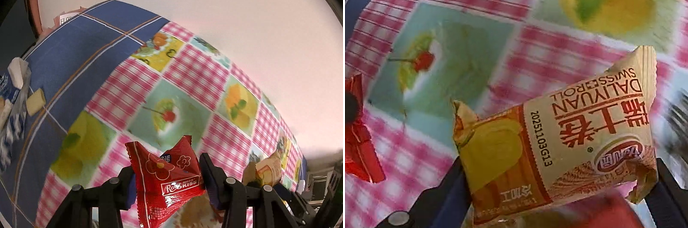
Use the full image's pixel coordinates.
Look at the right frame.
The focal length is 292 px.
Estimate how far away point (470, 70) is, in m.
0.232
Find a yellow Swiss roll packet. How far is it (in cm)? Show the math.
Position in the image: (555, 142)
Opposite edges: (463, 168), (650, 122)
Size in pixels = sqrt((650 - 463)**2 + (168 - 122)**2) = 193 px
True size ~ 7.1 cm
Depth = focal length * true size / size in pixels = 292 * 7.1 / 193 = 10.7 cm
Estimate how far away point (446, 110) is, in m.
0.222
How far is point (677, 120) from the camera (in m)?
0.194
